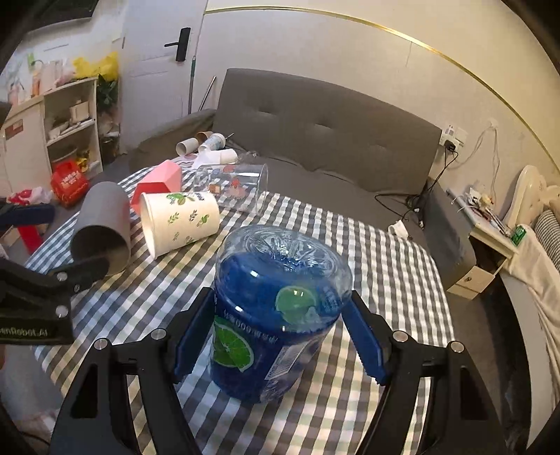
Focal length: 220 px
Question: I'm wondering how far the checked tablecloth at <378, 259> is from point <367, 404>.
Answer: 8 in.

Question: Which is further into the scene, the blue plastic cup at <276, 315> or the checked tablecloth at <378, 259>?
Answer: The checked tablecloth.

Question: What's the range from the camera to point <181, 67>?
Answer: 39 in.

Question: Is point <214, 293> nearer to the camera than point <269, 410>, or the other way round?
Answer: Point <214, 293>.

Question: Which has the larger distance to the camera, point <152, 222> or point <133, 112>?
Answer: Point <133, 112>.

